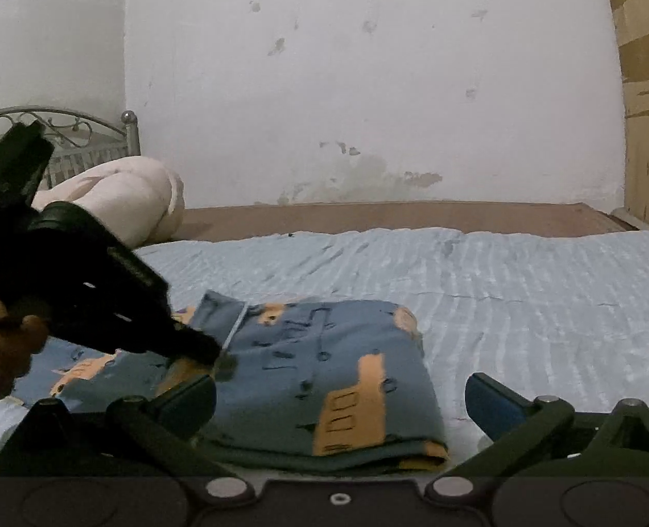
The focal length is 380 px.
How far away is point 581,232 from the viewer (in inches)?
32.34

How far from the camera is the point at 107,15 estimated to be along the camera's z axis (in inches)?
61.41

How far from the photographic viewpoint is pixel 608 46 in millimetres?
981

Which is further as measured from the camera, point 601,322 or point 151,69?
point 151,69

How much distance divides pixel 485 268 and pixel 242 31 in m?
1.592

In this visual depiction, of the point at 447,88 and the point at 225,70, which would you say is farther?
the point at 225,70

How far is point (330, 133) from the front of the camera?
151.4cm

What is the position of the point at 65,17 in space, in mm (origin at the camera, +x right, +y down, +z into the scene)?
(-1319, -1259, 1309)

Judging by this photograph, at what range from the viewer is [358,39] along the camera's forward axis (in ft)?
4.420

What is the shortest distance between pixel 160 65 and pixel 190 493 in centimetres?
213.8

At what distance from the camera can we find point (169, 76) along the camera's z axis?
170.1 cm

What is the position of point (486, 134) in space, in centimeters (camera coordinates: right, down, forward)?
(59.4, -48.5, 129.1)

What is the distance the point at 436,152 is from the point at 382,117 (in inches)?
9.64

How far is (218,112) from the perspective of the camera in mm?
1664

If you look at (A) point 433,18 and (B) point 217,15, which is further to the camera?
(B) point 217,15

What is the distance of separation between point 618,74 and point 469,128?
67.5cm

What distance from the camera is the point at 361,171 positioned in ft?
4.972

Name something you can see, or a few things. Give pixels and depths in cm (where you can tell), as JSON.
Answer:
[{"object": "rolled cream blanket", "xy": [140, 207], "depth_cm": 92.1}, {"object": "pants", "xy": [336, 367]}, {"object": "pale blue ribbed cover", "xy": [542, 289], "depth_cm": 39.0}]
